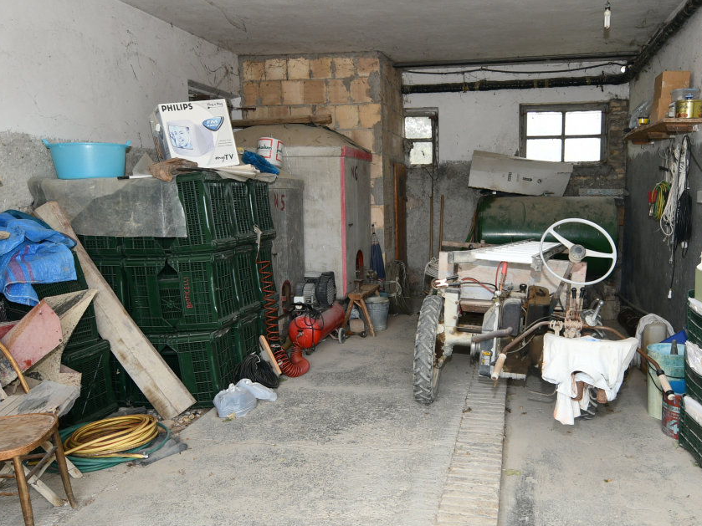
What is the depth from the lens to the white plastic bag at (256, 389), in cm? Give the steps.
Edges: (237, 382), (277, 399)
Actual span across the view: about 32.1 cm
Span in the image = sqrt((277 - 237)^2 + (399 - 382)^2) = 43 px
Focal length: about 580 px
Distance = focal length * actual span / span in the image = 580 * 32.1 / 43 = 433.0 cm
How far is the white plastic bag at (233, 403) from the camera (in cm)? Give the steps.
Edges: (213, 400), (257, 400)
Actual span across the view: about 31.5 cm
Span in the image = 257 - 213 = 44 px
Distance = focal length * actual span / span in the image = 580 * 31.5 / 44 = 415.2 cm
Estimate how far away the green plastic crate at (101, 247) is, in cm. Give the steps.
Edges: (83, 246), (122, 247)
Actual span across the view: about 27.9 cm
Span in the image = sqrt((122 - 83)^2 + (247 - 246)^2) = 39 px
Distance = focal length * actual span / span in the image = 580 * 27.9 / 39 = 414.9 cm
